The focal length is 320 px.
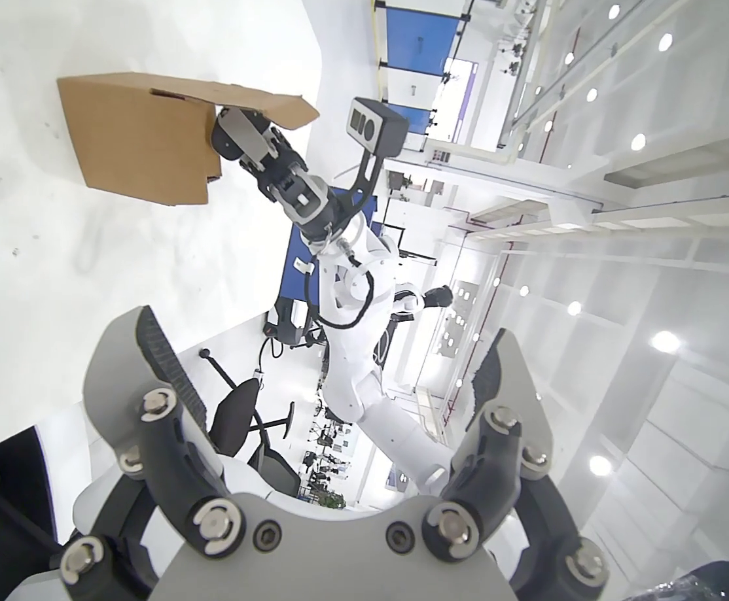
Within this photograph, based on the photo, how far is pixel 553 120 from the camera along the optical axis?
6195mm

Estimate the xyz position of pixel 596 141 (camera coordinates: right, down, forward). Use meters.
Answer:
(3.677, -2.524, 5.221)

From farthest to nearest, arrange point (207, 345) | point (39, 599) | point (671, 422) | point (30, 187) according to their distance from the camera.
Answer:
point (671, 422) > point (207, 345) > point (39, 599) > point (30, 187)

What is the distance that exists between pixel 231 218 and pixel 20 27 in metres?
0.336

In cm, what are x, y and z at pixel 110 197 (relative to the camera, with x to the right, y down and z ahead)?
(-23.1, -9.6, 26.1)

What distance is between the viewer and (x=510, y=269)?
6.998 m

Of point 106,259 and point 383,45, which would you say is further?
point 383,45

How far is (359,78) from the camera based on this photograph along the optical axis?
3811 mm

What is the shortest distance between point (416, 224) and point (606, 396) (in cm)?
430.7

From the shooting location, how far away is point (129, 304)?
313 millimetres

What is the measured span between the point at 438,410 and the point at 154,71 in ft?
24.333

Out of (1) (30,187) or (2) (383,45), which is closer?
(1) (30,187)

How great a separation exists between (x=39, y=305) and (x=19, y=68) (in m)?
0.166

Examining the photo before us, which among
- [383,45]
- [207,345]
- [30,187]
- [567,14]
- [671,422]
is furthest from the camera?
[567,14]

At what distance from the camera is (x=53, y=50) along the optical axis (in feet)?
0.600

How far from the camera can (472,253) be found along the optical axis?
693.9 centimetres

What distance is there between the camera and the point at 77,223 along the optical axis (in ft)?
0.768

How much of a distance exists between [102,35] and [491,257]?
7.414 metres

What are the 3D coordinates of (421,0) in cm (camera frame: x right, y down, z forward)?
(62.6, -328.9, 347.6)

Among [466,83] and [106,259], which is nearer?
[106,259]

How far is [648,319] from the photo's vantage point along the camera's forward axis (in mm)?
4345

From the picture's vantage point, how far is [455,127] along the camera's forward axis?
5.947 m

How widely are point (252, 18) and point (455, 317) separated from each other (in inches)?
271.39
